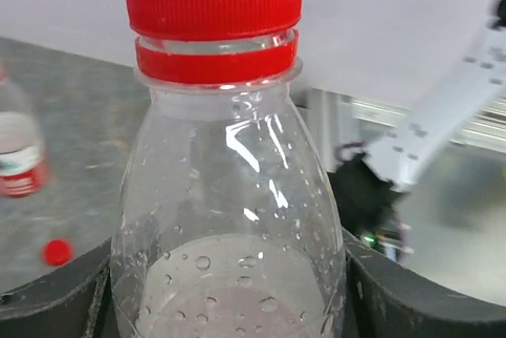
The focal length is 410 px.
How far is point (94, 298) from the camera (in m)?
0.083
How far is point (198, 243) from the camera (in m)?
0.078
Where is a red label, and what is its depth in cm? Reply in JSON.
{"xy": [17, 185], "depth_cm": 46.8}
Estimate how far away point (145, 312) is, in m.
0.081
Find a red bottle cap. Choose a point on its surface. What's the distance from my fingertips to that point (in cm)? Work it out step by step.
Where the fingertips would meet: at (234, 221), depth ≈ 14.9 cm
Red bottle cap: at (57, 252), depth ≈ 49.0 cm
Forward = object depth − fingertip depth = 49.0 − 14.9 = 34.1 cm
Right of the fingertips ≈ -21.7 cm
Down from the fingertips ≈ 8.0 cm
Straight-line distance = √(forward² + right² + down²) = √(34.1² + (-21.7)² + 8.0²) = 41.2 cm
